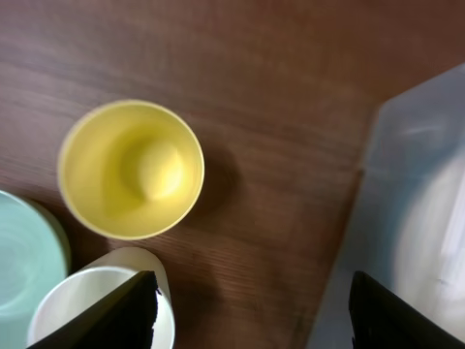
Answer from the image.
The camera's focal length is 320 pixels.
**To find the yellow cup in a copy of this photo rotated 180 degrees, should you look on the left or right?
(A) right
(B) left**
(A)

**If the light blue bowl at [6, 241] swapped spots with whatever lies at the centre of the frame, would the light blue bowl at [6, 241] head right or left?
(A) right
(B) left**
(A)

